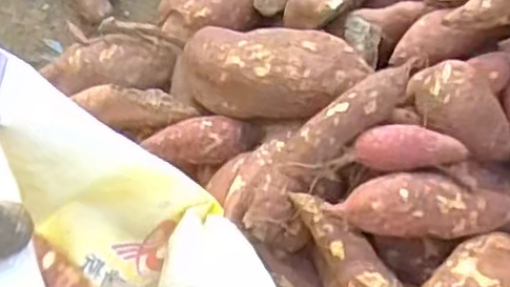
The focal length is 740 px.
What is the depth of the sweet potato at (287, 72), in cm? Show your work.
Endpoints: (181, 69), (372, 71)
True span ≈ 17.9 cm
Span in pixels = sqrt((372 - 181)^2 + (71 - 69)^2) = 191 px
Depth = focal length * true span / span in pixels = 740 * 17.9 / 191 = 69.4 cm
